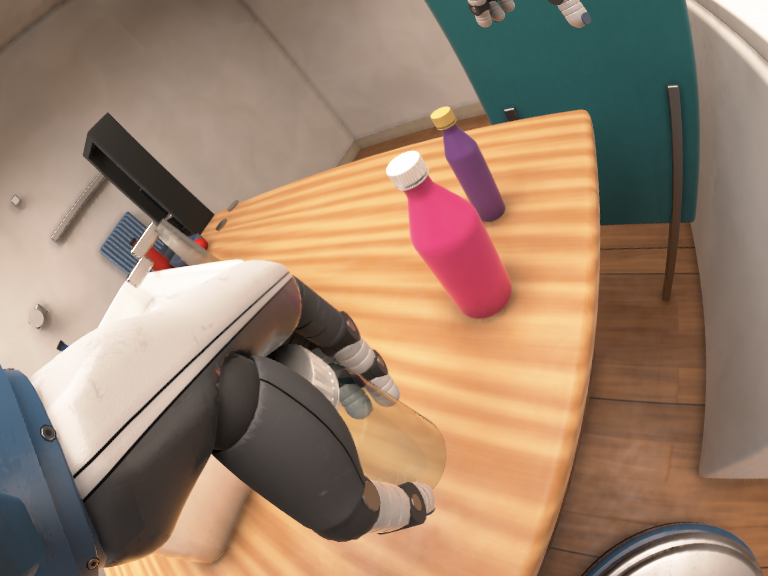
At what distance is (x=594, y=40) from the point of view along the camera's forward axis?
19.74 inches

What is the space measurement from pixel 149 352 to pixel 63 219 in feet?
7.05

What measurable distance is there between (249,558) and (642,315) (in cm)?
136.1

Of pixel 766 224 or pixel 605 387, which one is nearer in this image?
pixel 766 224

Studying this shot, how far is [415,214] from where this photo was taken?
30.2 cm

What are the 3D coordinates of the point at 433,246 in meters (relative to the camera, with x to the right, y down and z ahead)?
(0.044, -0.037, 0.309)

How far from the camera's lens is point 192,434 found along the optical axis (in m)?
0.07

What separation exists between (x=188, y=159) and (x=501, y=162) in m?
2.20

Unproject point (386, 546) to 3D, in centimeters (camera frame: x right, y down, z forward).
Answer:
(0.2, 25.7, 28.7)

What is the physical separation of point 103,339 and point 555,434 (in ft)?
1.07

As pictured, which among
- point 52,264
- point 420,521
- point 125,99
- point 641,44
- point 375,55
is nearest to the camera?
point 420,521

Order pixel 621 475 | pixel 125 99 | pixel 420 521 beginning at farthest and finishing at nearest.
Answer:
pixel 125 99 → pixel 621 475 → pixel 420 521

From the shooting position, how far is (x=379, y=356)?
9.63 inches

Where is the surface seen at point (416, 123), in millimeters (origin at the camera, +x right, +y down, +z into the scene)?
(277, -1402, 2788)

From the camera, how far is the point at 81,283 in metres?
1.50

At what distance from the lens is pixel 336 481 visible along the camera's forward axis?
0.341ft

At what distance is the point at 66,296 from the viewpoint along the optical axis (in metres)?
1.43

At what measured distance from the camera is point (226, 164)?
2239 mm

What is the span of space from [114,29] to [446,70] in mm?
2420

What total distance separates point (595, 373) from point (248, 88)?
2865mm

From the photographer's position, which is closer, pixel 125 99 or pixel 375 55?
pixel 125 99

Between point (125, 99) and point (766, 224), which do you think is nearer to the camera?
point (766, 224)

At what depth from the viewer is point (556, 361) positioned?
1.026ft
